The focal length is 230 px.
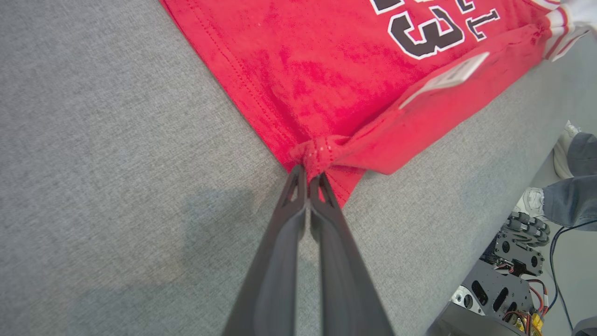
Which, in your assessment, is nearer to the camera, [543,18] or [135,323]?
[135,323]

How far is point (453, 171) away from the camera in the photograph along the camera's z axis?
0.606 feet

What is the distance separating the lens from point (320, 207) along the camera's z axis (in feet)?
0.259

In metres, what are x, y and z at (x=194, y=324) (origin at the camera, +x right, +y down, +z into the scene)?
(-0.055, 0.087, 0.118)

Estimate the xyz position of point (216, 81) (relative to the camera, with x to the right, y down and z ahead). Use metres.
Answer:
(-0.048, -0.047, 0.135)

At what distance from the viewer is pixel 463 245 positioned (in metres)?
0.193

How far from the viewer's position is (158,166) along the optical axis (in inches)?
4.74

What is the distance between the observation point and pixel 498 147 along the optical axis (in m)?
0.209

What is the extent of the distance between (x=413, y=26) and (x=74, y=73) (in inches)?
9.10

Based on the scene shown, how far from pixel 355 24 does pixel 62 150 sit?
196 millimetres

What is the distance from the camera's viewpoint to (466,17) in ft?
0.668

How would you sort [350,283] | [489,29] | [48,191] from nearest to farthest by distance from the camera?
[350,283] → [48,191] → [489,29]

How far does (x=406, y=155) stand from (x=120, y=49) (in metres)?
0.193

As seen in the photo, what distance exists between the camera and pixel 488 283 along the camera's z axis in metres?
0.452

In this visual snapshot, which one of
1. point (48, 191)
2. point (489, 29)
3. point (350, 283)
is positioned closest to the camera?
point (350, 283)

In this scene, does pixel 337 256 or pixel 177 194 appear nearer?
pixel 337 256

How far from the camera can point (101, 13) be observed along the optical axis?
0.405ft

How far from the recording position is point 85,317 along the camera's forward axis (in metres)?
0.103

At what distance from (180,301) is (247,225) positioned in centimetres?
5.1

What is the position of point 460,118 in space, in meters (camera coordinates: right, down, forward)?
(0.137, -0.036, 0.187)

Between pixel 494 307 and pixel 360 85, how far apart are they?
591 mm

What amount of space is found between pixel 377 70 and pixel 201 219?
0.155 metres

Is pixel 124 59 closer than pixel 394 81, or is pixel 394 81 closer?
pixel 124 59
